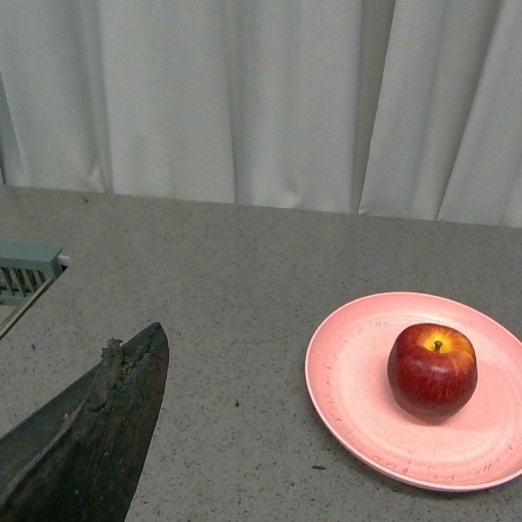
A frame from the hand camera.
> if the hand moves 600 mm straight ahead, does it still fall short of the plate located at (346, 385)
No.
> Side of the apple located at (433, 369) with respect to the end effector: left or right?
right
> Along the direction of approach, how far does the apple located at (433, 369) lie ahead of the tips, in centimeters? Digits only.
19.6
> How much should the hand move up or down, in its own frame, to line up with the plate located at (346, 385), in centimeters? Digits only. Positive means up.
-25.9
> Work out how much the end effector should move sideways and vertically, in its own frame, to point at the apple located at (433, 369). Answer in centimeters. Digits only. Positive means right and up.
9.0, -20.1
